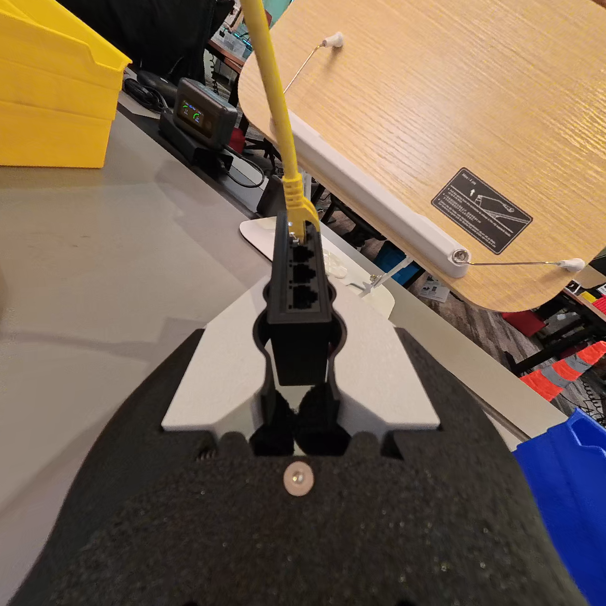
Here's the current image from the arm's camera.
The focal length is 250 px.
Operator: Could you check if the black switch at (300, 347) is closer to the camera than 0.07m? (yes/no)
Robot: No.
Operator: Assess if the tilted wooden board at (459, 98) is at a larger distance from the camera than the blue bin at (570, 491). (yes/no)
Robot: Yes.
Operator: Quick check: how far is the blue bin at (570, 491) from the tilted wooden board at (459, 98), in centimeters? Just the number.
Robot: 29.4
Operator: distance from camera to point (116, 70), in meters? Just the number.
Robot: 0.209
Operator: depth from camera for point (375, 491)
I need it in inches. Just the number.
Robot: 1.9
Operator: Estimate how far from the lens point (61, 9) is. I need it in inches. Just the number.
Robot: 8.6
